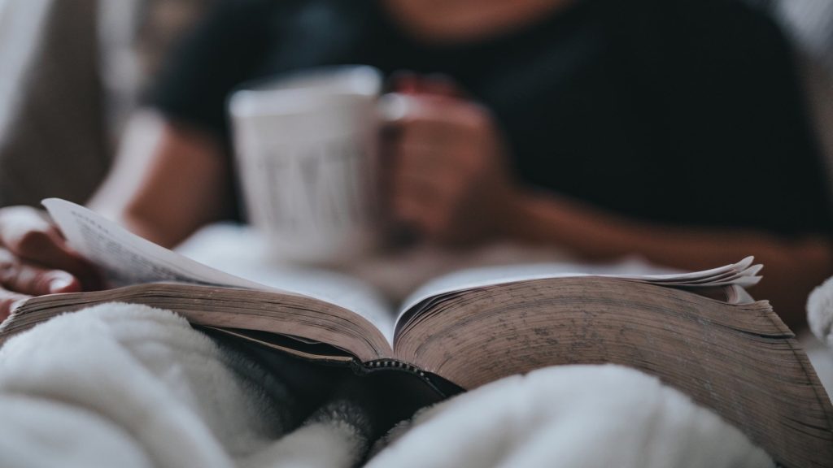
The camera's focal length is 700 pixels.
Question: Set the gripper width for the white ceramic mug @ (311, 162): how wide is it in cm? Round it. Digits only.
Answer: 8

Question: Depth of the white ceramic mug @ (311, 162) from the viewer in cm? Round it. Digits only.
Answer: 40

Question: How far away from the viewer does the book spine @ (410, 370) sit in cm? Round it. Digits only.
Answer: 25

